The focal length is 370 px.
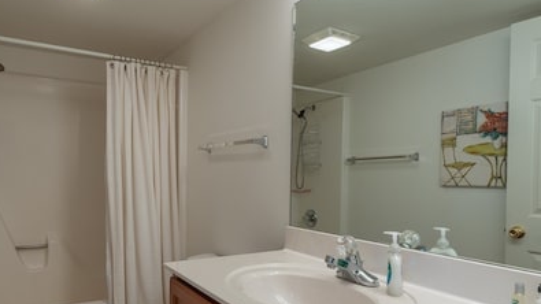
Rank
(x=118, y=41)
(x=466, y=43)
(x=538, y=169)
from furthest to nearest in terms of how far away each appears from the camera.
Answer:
(x=118, y=41) → (x=466, y=43) → (x=538, y=169)

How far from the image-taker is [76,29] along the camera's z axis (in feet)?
8.12

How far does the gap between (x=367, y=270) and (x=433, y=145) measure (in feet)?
1.58

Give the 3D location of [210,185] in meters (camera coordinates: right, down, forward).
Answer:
(-0.39, 0.22, 2.32)

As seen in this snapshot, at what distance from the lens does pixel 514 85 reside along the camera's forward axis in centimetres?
107

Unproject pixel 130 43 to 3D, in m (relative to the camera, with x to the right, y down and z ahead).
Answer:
(-1.05, -0.81, 2.75)

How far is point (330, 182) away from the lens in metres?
1.62

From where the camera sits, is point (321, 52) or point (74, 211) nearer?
point (321, 52)

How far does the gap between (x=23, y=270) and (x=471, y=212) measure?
3035 millimetres

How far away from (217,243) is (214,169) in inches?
18.2

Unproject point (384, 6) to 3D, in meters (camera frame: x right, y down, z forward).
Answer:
(0.42, -0.54, 1.46)

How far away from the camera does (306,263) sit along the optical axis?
1437 millimetres

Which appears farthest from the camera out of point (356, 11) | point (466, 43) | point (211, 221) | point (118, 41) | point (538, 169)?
point (118, 41)

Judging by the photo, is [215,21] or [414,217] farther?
[215,21]

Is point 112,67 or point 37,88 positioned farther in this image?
point 37,88

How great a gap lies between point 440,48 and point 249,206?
1.15 metres

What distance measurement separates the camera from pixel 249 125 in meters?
2.00

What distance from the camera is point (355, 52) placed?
155 cm

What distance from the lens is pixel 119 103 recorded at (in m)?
2.29

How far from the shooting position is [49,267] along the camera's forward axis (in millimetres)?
2799

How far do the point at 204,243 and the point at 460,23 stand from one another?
5.98ft

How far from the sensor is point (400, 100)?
4.51 feet

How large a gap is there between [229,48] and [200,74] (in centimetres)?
39
